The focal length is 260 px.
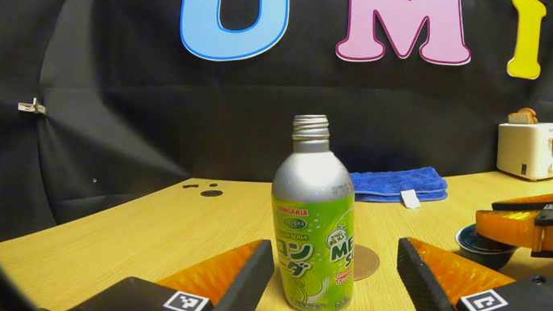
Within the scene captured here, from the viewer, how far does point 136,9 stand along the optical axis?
55.9 cm

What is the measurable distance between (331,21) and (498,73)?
48.6 centimetres

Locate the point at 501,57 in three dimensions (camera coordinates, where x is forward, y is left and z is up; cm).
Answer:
(45.1, -59.4, 29.0)

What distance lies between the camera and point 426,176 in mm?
547

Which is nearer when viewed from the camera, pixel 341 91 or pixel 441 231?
pixel 441 231

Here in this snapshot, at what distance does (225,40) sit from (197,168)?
0.390 meters

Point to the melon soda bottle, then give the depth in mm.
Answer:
(312, 232), 167 mm

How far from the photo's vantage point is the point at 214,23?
1.769ft

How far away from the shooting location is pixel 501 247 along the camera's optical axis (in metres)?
0.166

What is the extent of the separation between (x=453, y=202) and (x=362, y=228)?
0.714 ft

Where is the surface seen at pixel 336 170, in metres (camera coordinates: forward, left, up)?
(0.171, -0.040, -0.012)

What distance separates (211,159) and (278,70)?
0.318 m

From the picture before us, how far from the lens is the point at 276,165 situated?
668mm

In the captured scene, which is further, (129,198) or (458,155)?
(129,198)

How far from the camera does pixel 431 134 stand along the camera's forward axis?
1.872 ft

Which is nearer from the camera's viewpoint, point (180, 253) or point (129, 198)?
point (180, 253)

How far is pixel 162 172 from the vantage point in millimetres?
724

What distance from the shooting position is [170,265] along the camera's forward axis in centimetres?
29.8

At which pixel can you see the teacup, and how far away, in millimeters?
[482, 242], 187 millimeters
